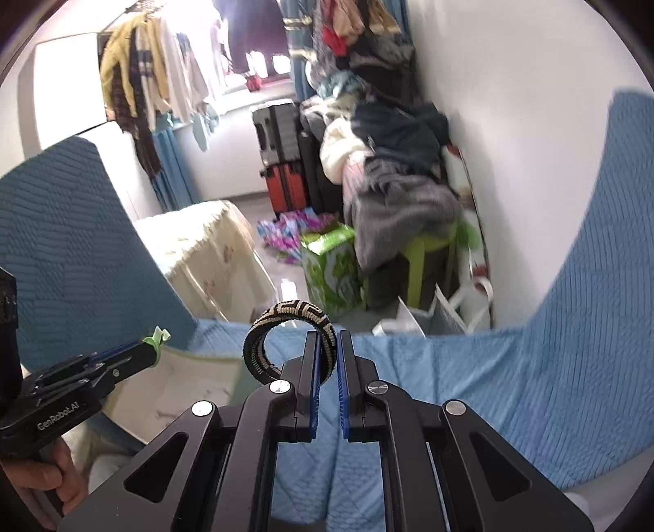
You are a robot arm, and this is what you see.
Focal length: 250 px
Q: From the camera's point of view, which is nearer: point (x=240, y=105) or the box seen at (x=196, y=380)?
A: The closer one is the box seen at (x=196, y=380).
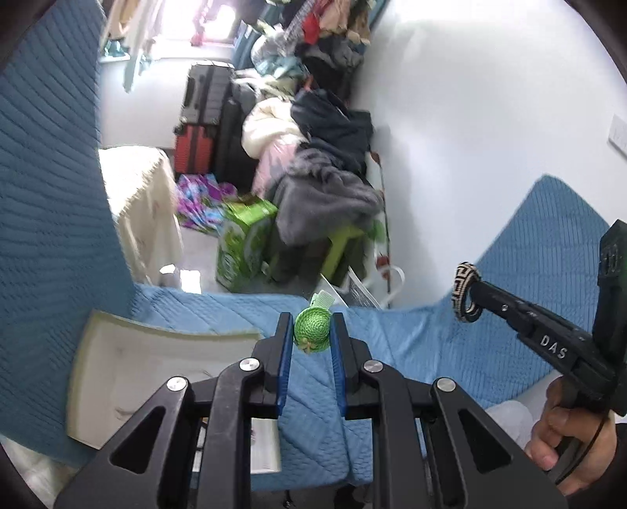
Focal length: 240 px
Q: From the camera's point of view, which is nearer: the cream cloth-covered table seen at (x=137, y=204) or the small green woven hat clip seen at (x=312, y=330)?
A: The closer one is the small green woven hat clip.
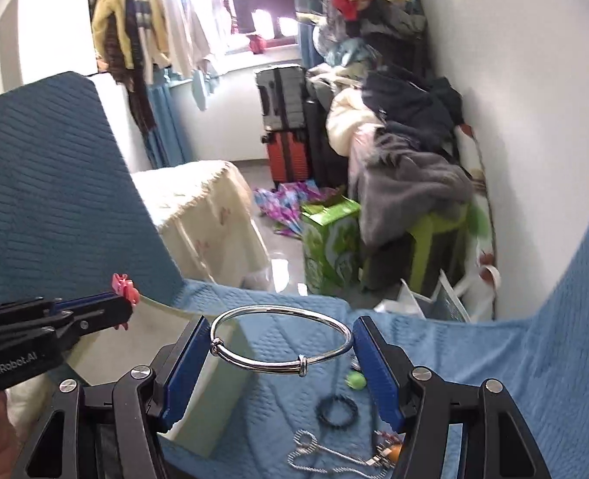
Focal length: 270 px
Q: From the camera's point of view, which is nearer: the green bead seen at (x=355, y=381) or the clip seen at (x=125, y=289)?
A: The closer one is the clip.
